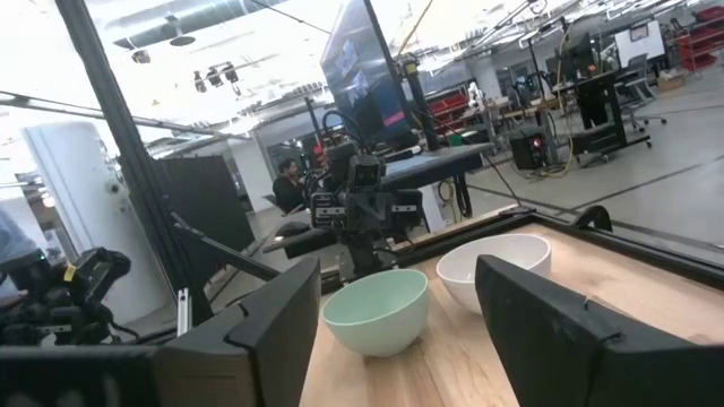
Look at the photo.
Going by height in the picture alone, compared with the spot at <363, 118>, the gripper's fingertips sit lower.
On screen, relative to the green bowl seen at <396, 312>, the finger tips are higher.
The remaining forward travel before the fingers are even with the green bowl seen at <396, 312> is 266 millimetres.
